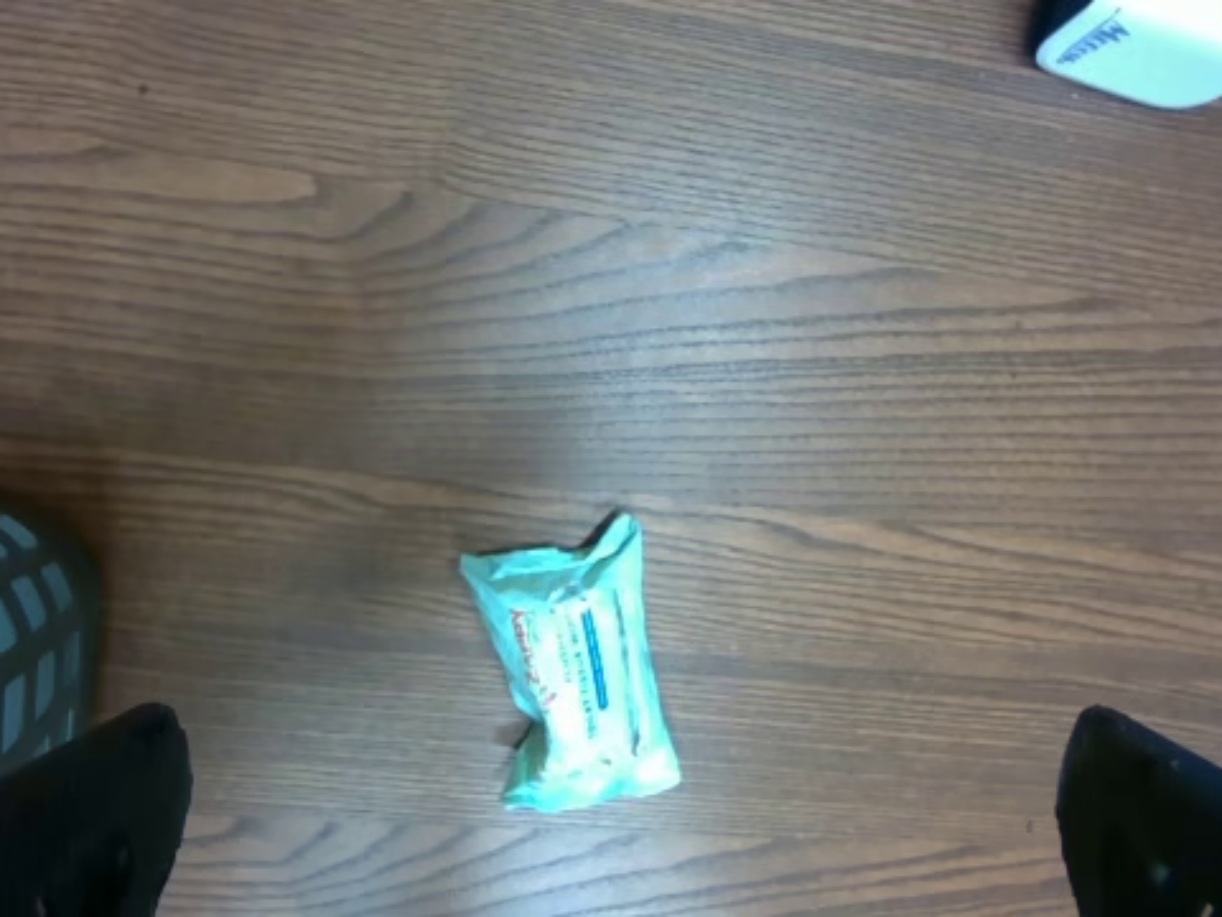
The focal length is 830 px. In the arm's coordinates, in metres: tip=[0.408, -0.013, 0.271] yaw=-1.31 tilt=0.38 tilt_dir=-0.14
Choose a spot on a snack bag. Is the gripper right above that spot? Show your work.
Snack bag: pixel (561, 597)
Going straight down, the gripper lands at: (515, 470)
Offset right in the image: about 0.017 m
Offset up in the image: about -0.051 m
Image right, in the arm's axes = (cos(yaw), sin(yaw)) = (cos(-1.31), sin(-1.31)) = (0.258, -0.966)
Image up, in the arm's axes = (-sin(yaw), cos(yaw)) = (0.966, 0.258)
Move = offset right * image right + offset up * image up = 0.017 * (0.258, -0.966) + (-0.051) * (0.966, 0.258) = (-0.045, -0.030) m
Goal = tip + move = (0.408, -0.013) + (-0.045, -0.030) = (0.363, -0.043) m
Distance to move = sqrt((-0.045)^2 + (-0.030)^2) = 0.054 m
Lined up (within 0.02 m)? 0.054 >= 0.02, so no
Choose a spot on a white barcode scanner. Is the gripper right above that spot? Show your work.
White barcode scanner: pixel (1164, 52)
Going straight down, the gripper lands at: (515, 470)
Offset right in the image: about 0.268 m
Offset up in the image: about 0.178 m
Image right, in the arm's axes = (cos(yaw), sin(yaw)) = (cos(-1.31), sin(-1.31)) = (0.258, -0.966)
Image up, in the arm's axes = (-sin(yaw), cos(yaw)) = (0.966, 0.258)
Move = offset right * image right + offset up * image up = 0.268 * (0.258, -0.966) + 0.178 * (0.966, 0.258) = (0.241, -0.213) m
Goal = tip + move = (0.408, -0.013) + (0.241, -0.213) = (0.649, -0.226) m
Distance to move = sqrt(0.241^2 + (-0.213)^2) = 0.322 m
Lined up (within 0.02 m)? 0.322 >= 0.02, so no
